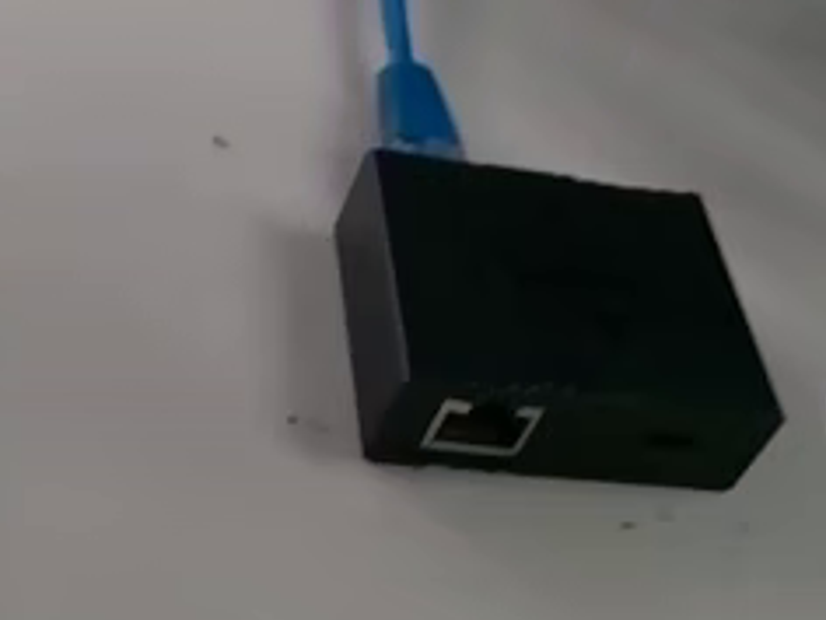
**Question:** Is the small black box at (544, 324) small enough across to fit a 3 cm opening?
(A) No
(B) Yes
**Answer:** A

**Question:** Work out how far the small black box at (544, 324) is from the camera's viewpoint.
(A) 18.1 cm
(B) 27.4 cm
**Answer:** A

